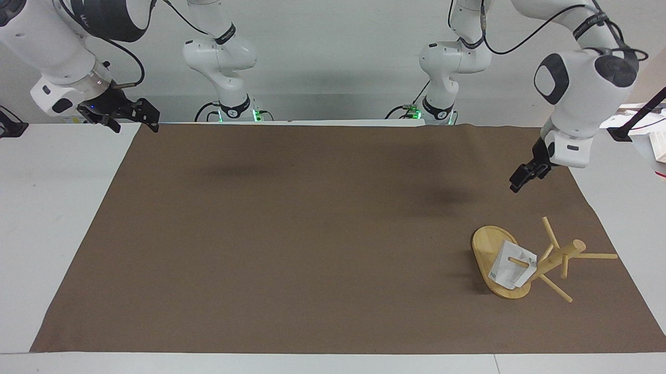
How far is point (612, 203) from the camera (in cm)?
107.1
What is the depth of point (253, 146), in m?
1.18
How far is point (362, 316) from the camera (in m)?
0.84
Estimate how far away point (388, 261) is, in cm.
92.4
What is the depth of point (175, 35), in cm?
155.6
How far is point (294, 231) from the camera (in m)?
0.98
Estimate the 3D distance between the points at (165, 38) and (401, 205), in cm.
140.5
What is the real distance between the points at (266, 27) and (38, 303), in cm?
136.4
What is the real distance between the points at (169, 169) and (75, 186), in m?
0.29
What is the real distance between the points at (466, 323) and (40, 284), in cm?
114.3
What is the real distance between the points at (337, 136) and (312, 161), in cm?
15.2
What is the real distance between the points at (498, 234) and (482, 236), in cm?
5.2
